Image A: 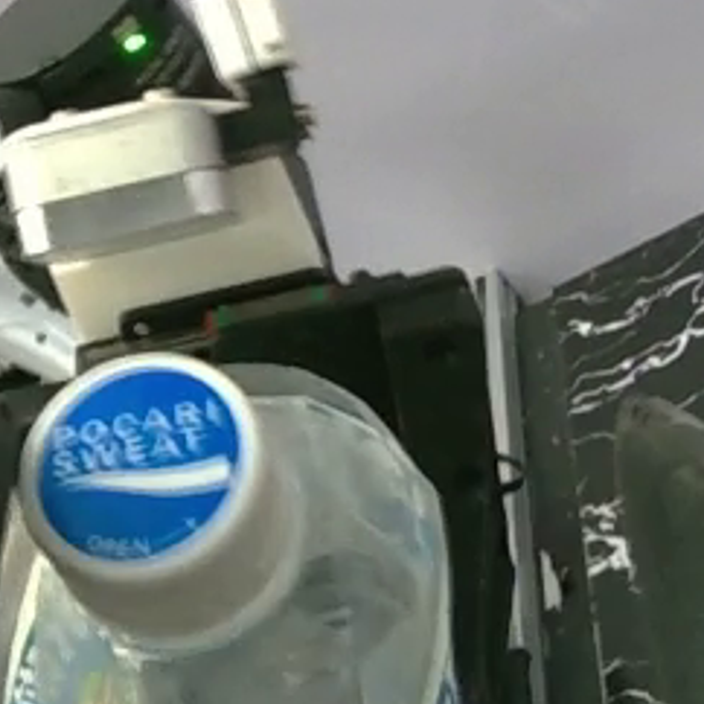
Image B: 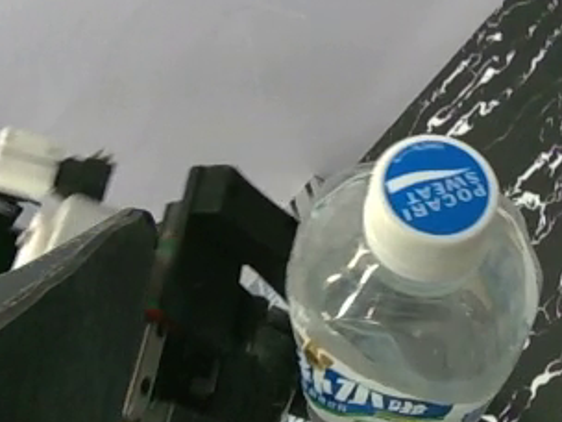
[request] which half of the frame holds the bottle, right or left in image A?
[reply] Left
